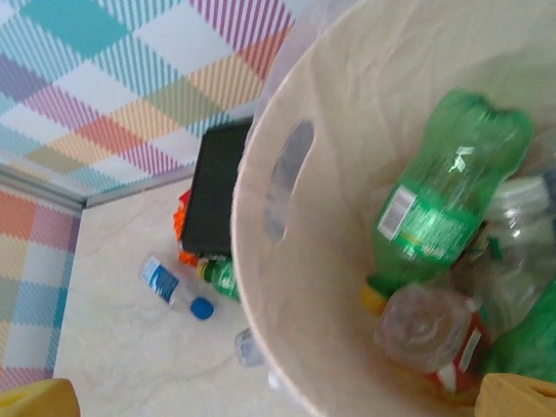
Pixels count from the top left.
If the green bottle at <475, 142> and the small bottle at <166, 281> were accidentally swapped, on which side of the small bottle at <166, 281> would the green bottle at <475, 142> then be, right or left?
left
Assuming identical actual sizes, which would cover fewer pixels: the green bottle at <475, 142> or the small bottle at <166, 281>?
the small bottle
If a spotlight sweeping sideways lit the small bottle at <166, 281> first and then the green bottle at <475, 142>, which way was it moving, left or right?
right
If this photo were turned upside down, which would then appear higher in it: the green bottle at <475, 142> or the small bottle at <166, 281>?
the small bottle
